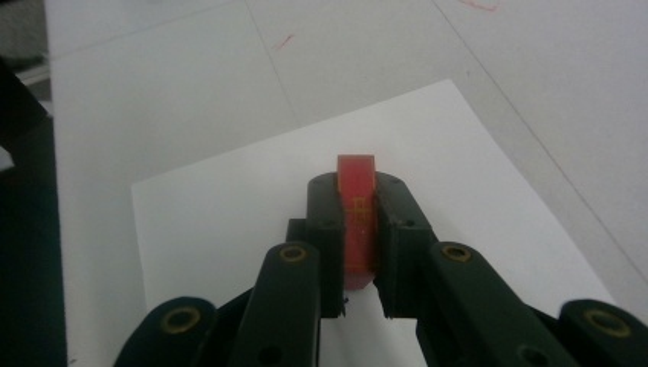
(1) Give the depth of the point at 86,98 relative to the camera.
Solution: Somewhere near 16.0cm.
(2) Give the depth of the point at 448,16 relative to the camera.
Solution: Somewhere near 17.0cm.
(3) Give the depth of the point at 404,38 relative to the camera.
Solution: Somewhere near 16.5cm.
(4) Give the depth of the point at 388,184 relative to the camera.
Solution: Somewhere near 9.8cm.
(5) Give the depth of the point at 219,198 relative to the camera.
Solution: Somewhere near 13.6cm.
